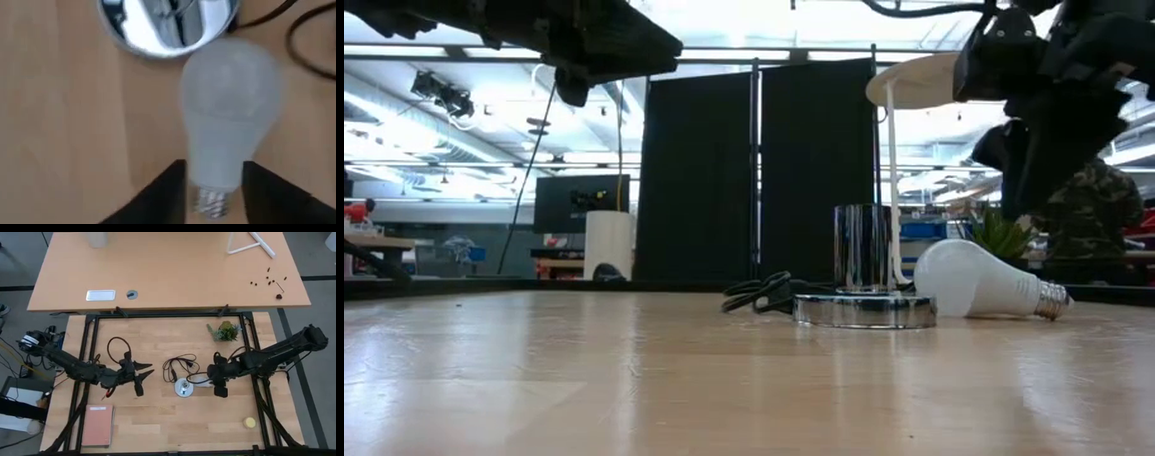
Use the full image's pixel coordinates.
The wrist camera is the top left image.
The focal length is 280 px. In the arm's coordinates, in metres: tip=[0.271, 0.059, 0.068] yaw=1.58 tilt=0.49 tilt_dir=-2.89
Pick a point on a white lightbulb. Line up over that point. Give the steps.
White lightbulb: pixel (230, 112)
Going straight down, the gripper lands at: (217, 164)
Gap right in the picture ≈ 0.008 m
Gap up in the picture ≈ 0.030 m
Picture right, in the arm's axes = (cos(yaw), sin(yaw)) = (cos(1.58), sin(1.58)) = (-0.009, 1.000)
Picture up, in the arm's axes = (-sin(yaw), cos(yaw)) = (-1.000, -0.009)
Move = gap right * picture right + gap up * picture up = 0.008 * (-0.009, 1.000) + 0.030 * (-1.000, -0.009) = (-0.030, 0.008) m
Goal = tip + move = (0.271, 0.059) + (-0.030, 0.008) = (0.241, 0.067) m
Length of the move = sqrt((-0.030)^2 + 0.008^2) = 0.031 m
Lined up before moving (within 0.02 m)? 0.031 >= 0.02, so no
